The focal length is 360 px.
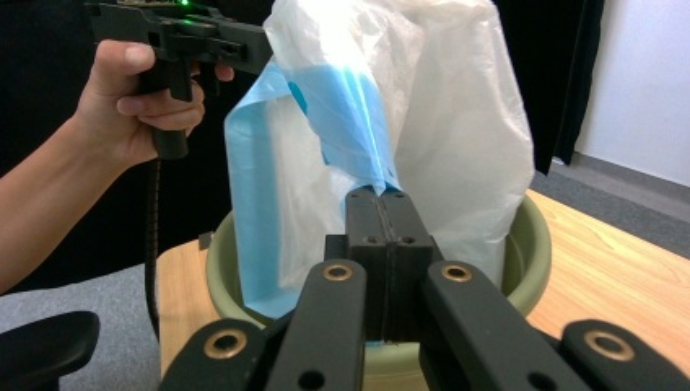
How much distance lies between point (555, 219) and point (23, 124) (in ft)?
4.179

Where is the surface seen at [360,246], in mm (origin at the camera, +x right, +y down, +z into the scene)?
(4, 12, 79)

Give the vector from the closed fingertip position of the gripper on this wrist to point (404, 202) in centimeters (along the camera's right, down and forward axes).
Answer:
(0.9, -0.4, -1.0)

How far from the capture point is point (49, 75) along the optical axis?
3.025 ft

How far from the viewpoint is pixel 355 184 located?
0.408ft

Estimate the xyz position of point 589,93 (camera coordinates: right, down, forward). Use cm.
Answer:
(114.1, -47.0, 163.0)

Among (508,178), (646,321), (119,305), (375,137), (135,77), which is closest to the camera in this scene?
(375,137)

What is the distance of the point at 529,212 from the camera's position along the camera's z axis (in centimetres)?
22.3

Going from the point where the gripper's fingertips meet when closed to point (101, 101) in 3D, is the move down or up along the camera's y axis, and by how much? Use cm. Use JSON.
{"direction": "up", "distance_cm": 7.0}

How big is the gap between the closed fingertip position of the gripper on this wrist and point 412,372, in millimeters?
82

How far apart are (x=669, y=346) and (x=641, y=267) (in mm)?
114

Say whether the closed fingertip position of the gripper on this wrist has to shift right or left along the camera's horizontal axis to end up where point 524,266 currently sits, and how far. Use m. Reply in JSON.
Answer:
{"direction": "right", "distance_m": 0.102}

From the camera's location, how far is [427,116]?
17.0cm

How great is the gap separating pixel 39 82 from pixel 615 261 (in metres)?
1.290

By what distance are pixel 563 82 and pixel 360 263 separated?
5.047 feet

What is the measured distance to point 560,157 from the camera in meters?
1.813

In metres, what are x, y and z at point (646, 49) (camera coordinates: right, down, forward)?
(1.200, -0.576, 1.394)

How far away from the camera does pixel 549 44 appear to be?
1298 millimetres

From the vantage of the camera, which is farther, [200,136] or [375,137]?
[200,136]

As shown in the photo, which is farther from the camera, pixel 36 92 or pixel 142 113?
pixel 36 92

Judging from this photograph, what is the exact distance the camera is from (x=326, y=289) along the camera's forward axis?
0.065 metres

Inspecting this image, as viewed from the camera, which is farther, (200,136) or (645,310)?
(200,136)

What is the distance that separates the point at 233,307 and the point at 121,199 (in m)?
1.199

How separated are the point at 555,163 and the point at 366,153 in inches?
82.11

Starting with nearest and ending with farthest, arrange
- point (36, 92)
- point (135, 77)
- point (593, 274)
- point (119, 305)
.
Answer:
point (135, 77) → point (593, 274) → point (36, 92) → point (119, 305)

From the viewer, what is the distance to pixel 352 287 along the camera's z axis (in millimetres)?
66

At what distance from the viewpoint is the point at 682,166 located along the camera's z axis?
1.421 meters
